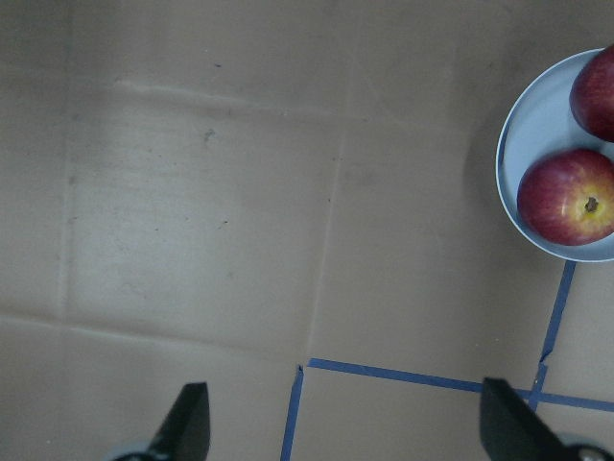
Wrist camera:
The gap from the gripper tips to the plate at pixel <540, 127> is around 0.340m.
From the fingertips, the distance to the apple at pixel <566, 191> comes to 0.276m.
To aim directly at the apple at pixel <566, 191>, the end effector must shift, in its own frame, up.
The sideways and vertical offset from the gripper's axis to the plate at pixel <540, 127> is 0.192m to the right and 0.126m up.
